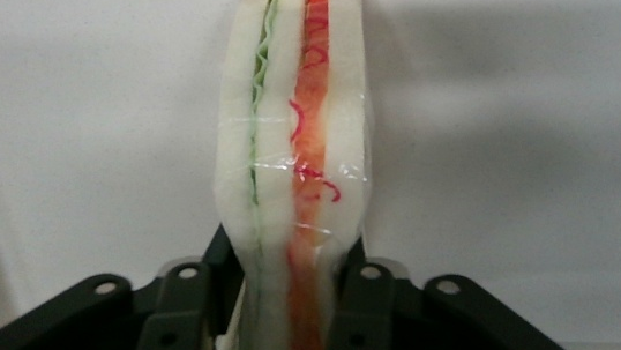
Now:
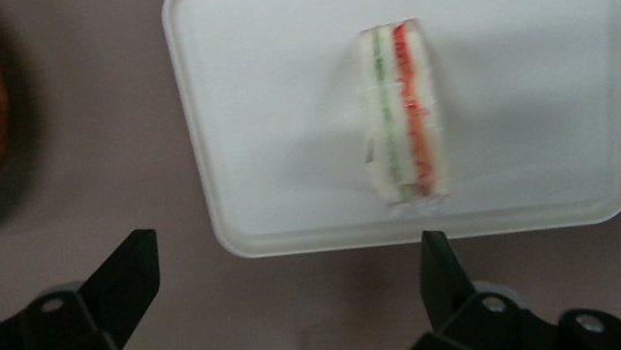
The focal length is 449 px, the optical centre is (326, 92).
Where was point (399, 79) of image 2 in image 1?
[293, 104]
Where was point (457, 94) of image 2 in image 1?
[433, 133]
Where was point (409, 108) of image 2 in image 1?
[298, 173]
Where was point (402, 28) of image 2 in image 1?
out of view
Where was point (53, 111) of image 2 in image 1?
out of view
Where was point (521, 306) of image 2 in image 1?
on the gripper
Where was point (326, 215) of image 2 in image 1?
hidden
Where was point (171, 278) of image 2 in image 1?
out of view
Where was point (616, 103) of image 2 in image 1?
out of view
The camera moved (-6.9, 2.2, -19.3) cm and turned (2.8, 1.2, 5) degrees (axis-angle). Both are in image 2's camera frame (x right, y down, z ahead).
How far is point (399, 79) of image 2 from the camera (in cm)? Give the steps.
Match in image 1: (293, 104)
Lens distortion: small
Corrected for the turn = (293, 104) rotated by (-2.8, -1.2, -5) degrees = (286, 129)
Parallax in x = 286 - 399 = -113 px
Pixels from centre = 286 - 326 = -40 px
Depth = (focal length · move right - pixels from centre · move ahead) / parallax = (449 · (-6.9) - (-40) · (-19.3)) / (-113) = (-3098.1 - 772) / (-113) = -3870.1 / (-113) = 34.2 cm
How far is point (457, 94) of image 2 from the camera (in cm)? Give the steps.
Match in image 1: (433, 133)
Lens distortion: small
Corrected for the turn = (433, 133) rotated by (-2.8, -1.2, -5) degrees = (428, 146)
Parallax in y = 146 - 94 = 52 px
Pixels from centre = 146 - 92 = 54 px
Depth = (focal length · move down - pixels from centre · move ahead) / parallax = (449 · 2.2 - 54 · (-19.3)) / 52 = (987.8 - (-1042.2)) / 52 = 2030 / 52 = 39.0 cm
